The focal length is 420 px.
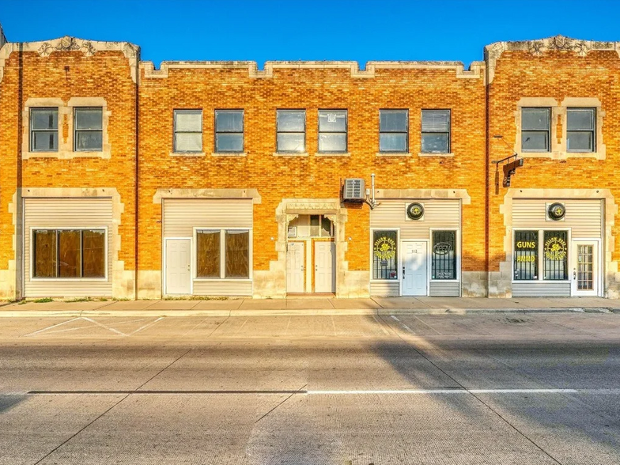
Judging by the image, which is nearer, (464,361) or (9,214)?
(464,361)

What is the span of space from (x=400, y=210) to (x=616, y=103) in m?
8.71

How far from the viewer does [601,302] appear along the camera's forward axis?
1492 cm

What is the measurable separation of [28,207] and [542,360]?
16.7m

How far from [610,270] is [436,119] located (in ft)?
27.9

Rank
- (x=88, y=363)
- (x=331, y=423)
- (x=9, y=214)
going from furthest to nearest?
1. (x=9, y=214)
2. (x=88, y=363)
3. (x=331, y=423)

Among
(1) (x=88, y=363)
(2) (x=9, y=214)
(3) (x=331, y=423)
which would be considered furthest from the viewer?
(2) (x=9, y=214)

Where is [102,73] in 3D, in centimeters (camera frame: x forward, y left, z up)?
(1521, 758, 582)

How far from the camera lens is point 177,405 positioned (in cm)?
564

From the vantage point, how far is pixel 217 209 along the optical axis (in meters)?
15.6

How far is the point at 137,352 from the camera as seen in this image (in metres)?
8.64

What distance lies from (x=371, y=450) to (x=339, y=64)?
1409cm

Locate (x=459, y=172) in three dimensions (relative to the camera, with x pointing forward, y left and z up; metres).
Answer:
(15.81, -5.53, 2.21)

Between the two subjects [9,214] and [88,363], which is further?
[9,214]

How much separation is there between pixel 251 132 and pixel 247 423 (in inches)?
480

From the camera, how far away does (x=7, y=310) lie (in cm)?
1304

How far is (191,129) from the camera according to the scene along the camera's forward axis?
51.2ft

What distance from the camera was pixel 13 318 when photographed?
1247cm

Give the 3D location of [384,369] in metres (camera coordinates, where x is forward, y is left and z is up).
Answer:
(7.39, -1.29, -2.38)

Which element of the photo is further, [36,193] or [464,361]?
[36,193]

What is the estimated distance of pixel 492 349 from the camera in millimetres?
8943

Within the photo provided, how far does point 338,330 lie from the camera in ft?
36.2

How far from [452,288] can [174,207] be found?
35.4ft
